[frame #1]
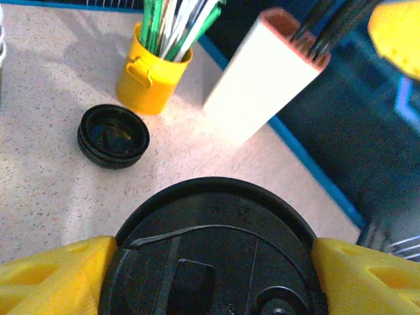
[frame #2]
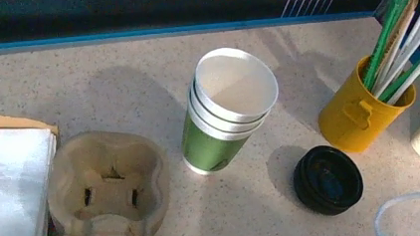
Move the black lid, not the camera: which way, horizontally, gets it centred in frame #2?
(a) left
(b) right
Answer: a
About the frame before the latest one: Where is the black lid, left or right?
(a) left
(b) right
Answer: a
